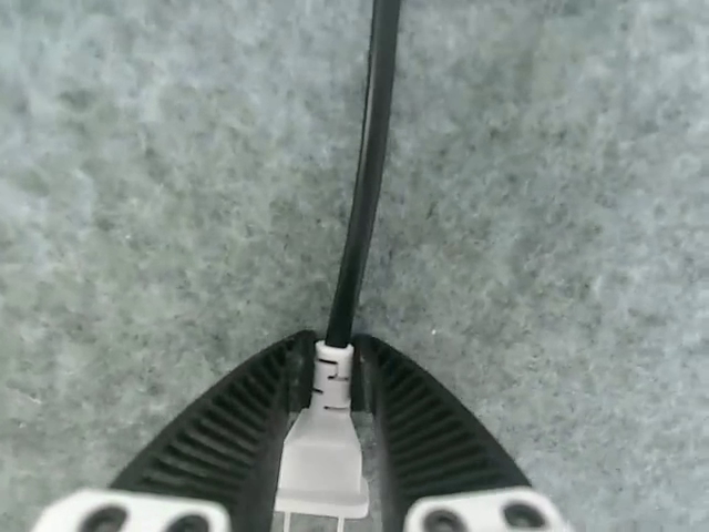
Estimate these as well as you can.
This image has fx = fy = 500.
The spot at pixel [242, 493] further away than the spot at pixel [299, 78]?
No
Along the viewing direction, how far away is the grey mat near [133, 166] (centimeters)? Roughly is fine. Tell me briefly.
Depth: 10 centimeters.
The grey mat near [133, 166] and the white plug near [320, 454]: distance (centimeters)? Roughly is fine. Tell me briefly.
About 8 centimeters apart.
Work out how far the white plug near [320, 454] is from the camera's viewpoint. I need it in centimeters. Roughly is fine. Tell me briefly.
12 centimeters or so.
For this image, determine the depth of the spot at pixel [463, 72]. I need it in centimeters. Roughly is fine. Answer in a sentence.
That's 11 centimeters.
Taking depth into account, what's the distance between the spot at pixel [299, 78] and the spot at pixel [463, 72] (centimeters)? Roughly is fine. Tell me briefly.
Straight line: 4 centimeters.
Tell me if the spot at pixel [217, 170] is beyond 7.8 centimeters from the camera.
Yes
How far is the spot at pixel [357, 509] from where the picture was taken (centimeters)? Roughly is fine. Answer in a sentence.
It's roughly 12 centimeters from the lens.
